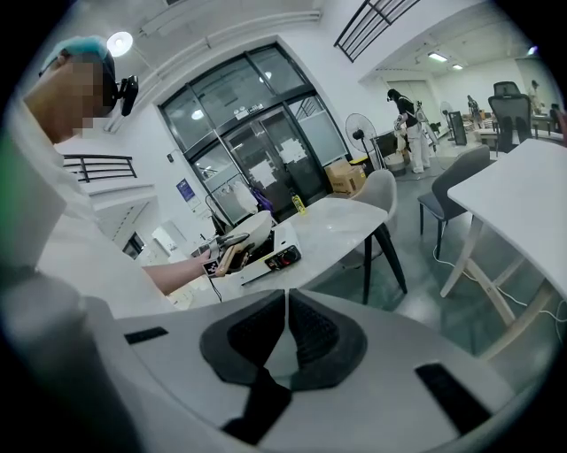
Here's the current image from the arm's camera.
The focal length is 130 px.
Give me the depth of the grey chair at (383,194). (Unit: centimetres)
69.3 cm.
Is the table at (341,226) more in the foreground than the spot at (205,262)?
Nope.
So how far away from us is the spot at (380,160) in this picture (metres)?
2.452 m.
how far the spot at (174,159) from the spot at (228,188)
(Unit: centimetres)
147.0 cm.
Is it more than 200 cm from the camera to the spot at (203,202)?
Yep.
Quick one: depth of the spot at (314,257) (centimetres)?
49.0 cm.
